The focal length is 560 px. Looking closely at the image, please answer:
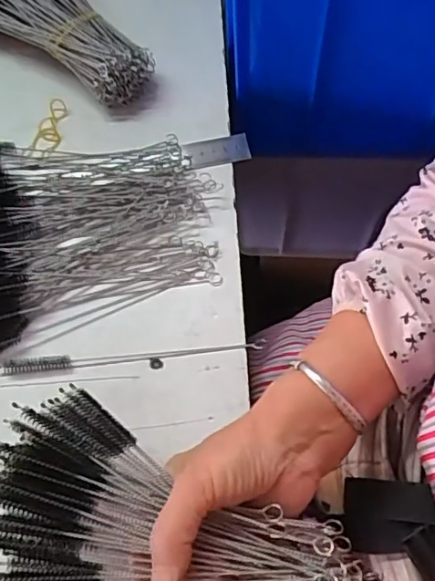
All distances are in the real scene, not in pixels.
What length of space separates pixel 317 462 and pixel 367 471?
93mm

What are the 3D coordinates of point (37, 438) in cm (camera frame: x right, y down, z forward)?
(-10.3, 8.5, 32.0)

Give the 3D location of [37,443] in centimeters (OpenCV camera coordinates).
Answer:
(-10.2, 8.7, 31.7)

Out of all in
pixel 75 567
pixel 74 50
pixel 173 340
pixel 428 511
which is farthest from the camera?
pixel 74 50

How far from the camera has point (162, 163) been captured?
470mm

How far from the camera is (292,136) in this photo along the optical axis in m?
0.528

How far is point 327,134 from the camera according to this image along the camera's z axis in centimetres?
52.3

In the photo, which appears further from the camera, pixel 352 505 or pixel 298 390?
pixel 352 505

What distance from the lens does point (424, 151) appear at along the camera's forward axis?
1.798 ft

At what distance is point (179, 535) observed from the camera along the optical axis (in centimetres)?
28.3

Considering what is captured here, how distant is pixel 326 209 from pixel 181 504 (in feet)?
1.529

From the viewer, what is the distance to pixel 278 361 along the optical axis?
453 mm

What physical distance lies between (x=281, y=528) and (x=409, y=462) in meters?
0.107

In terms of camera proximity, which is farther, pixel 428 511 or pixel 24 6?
pixel 24 6

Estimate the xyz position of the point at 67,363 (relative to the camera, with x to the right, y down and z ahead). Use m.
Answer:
(-0.109, 0.054, 0.411)

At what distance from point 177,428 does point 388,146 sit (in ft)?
1.092

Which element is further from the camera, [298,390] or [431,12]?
[431,12]

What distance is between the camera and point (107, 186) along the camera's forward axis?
0.457 m

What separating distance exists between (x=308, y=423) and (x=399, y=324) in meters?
0.077

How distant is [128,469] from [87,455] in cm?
2.5

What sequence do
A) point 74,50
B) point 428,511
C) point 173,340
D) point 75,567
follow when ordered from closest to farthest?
point 75,567, point 428,511, point 173,340, point 74,50

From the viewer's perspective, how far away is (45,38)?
1.621 feet

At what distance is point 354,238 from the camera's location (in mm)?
755
